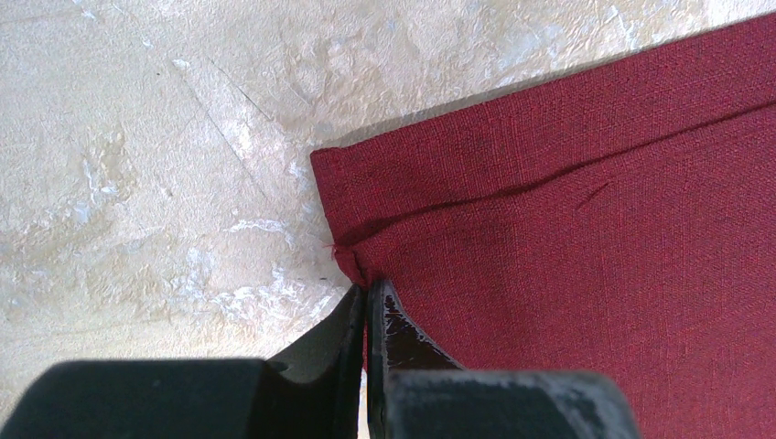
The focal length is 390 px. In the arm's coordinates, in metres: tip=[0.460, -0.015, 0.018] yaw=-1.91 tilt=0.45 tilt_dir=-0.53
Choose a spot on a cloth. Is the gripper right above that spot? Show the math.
Cloth: pixel (558, 214)
Going straight down, the gripper lands at: (373, 287)
Error right in the picture ≈ 0.068 m
Error up in the picture ≈ 0.028 m
Picture right, in the arm's axes = (cos(yaw), sin(yaw)) = (cos(-1.91), sin(-1.91)) = (-0.333, -0.943)
Picture up, in the arm's axes = (-sin(yaw), cos(yaw)) = (0.943, -0.333)
Move = error right × picture right + error up × picture up = 0.068 × (-0.333, -0.943) + 0.028 × (0.943, -0.333) = (0.004, -0.073) m
New position = tip + move = (0.460, -0.015) + (0.004, -0.073) = (0.464, -0.088) m
Length of the move = √(0.004² + (-0.073)²) = 0.073 m
Lined up (within 0.02 m)? 0.073 ≥ 0.02, so no
